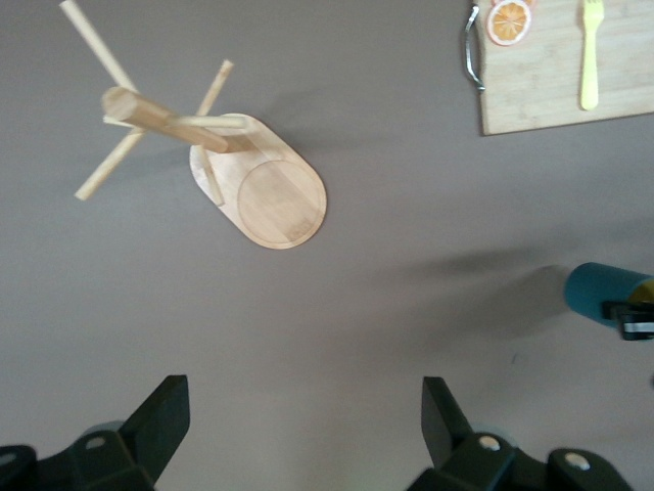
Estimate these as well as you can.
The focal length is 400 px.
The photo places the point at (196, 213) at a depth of 588 mm.
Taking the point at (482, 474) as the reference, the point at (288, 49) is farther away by 464 mm.
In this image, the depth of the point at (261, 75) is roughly 561 mm.
